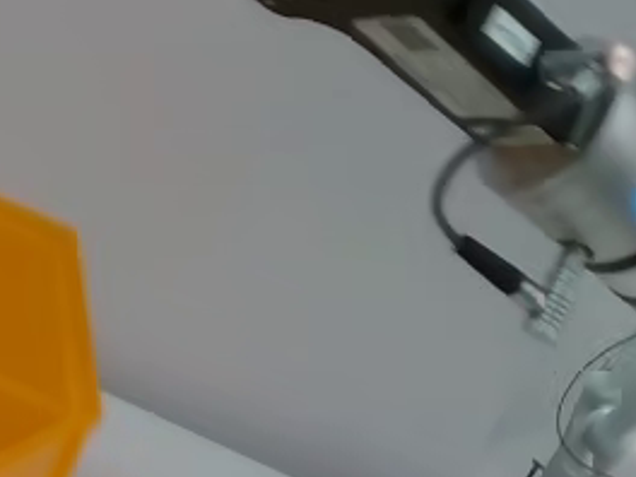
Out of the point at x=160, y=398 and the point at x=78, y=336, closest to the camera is the point at x=78, y=336.
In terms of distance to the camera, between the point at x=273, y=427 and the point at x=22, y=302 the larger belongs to the point at x=273, y=427.
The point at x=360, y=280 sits thirty-two inches from the camera.
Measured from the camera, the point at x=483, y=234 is thirty-one inches away.
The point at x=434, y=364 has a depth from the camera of thirty-two inches.
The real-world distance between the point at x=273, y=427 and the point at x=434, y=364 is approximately four inches.
